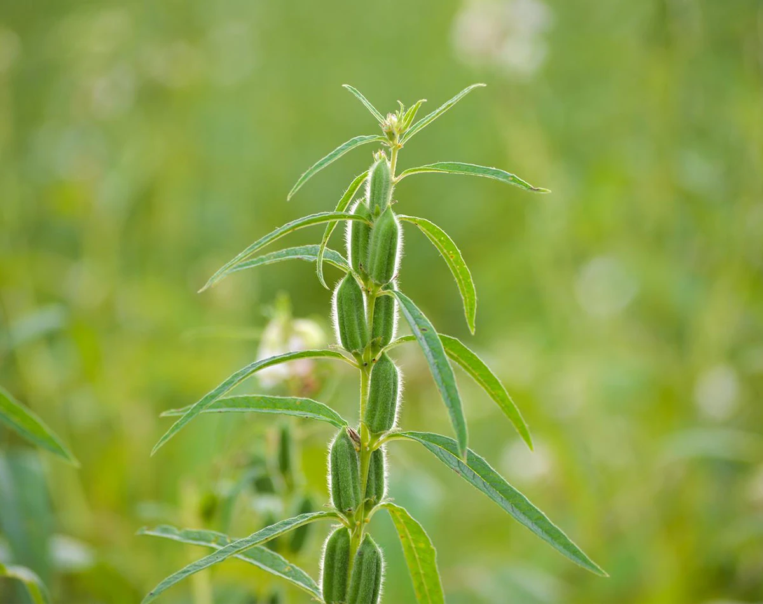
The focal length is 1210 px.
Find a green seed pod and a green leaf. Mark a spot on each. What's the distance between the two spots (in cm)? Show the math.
Green seed pod: pixel (344, 473), depth ≈ 37.5 cm
Green leaf: pixel (501, 494), depth ≈ 36.5 cm
Offset across the image ≈ 4.8 cm
Depth offset = 37.5 - 36.5 = 1.0 cm
Distance = √(offset across the image² + depth offset²) = √(4.8² + 1.0²) = 4.9 cm
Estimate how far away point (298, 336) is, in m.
0.544
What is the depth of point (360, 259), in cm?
37.8
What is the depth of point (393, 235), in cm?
36.7
